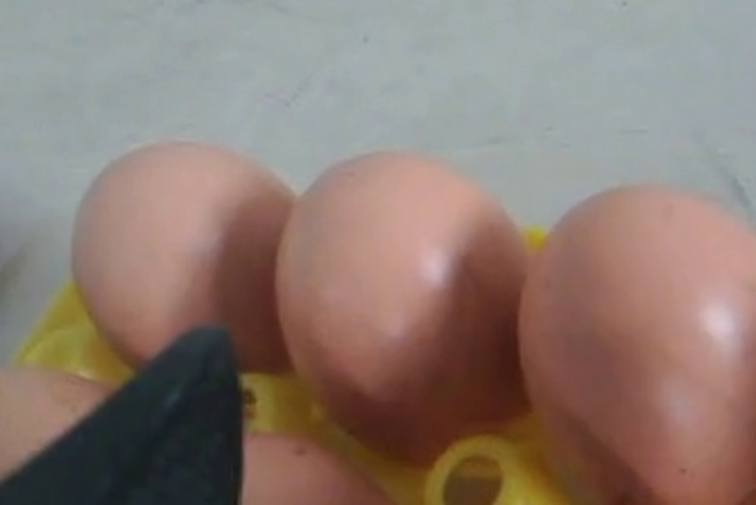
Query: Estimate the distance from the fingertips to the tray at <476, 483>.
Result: I estimate 5.0 centimeters.
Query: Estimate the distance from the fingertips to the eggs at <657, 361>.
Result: I estimate 3.0 centimeters.
